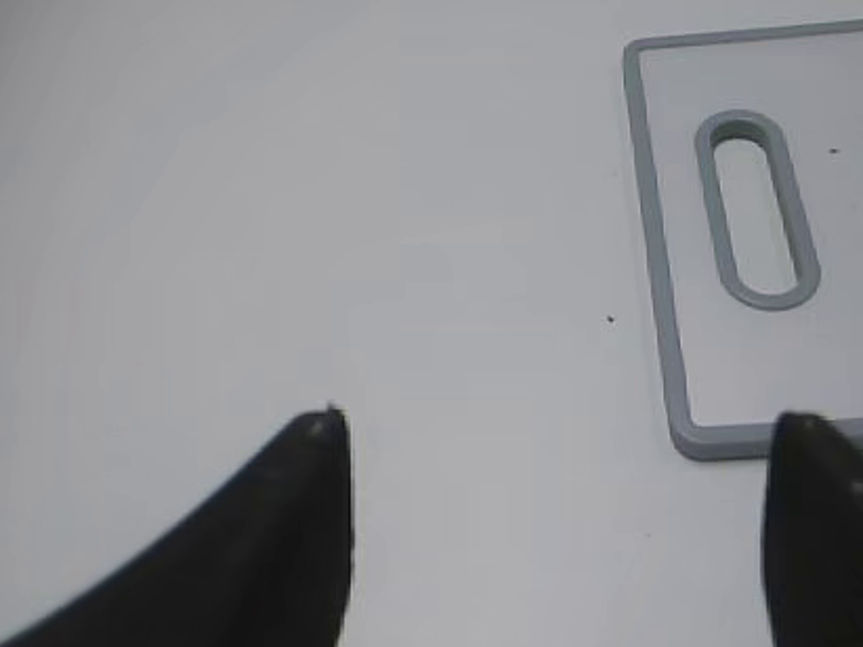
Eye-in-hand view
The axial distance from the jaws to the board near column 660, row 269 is 288 mm.
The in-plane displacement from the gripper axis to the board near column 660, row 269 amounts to 46 mm right and 96 mm down.
